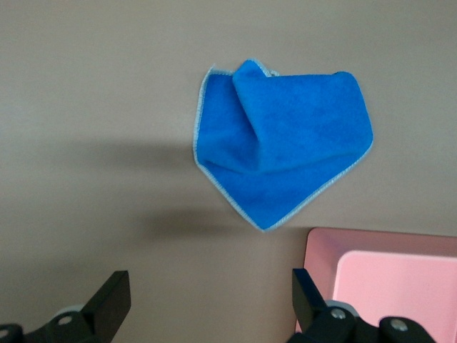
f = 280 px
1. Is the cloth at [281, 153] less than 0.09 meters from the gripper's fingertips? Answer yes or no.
no
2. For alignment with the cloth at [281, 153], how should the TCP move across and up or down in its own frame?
right 0.066 meters; up 0.064 meters
